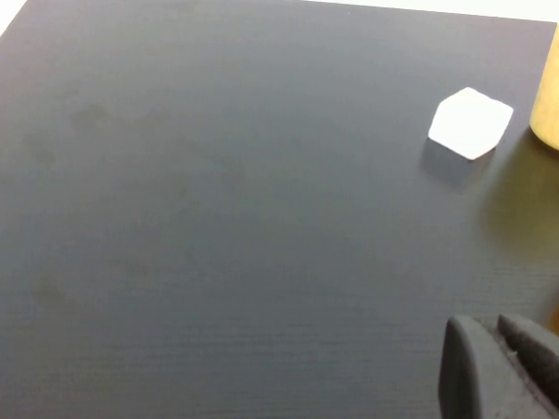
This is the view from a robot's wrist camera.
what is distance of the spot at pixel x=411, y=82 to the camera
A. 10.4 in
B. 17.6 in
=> B. 17.6 in
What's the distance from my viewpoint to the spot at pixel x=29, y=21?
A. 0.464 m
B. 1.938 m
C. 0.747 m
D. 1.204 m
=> A. 0.464 m
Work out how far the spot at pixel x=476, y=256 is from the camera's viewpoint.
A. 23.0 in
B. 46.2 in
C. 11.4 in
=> C. 11.4 in
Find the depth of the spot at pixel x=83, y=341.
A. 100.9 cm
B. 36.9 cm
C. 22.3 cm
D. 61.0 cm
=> C. 22.3 cm
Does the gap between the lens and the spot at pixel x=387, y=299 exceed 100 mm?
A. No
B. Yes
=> B. Yes
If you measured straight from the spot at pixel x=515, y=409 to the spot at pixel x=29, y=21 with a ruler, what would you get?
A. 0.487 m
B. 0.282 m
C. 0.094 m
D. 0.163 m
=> A. 0.487 m
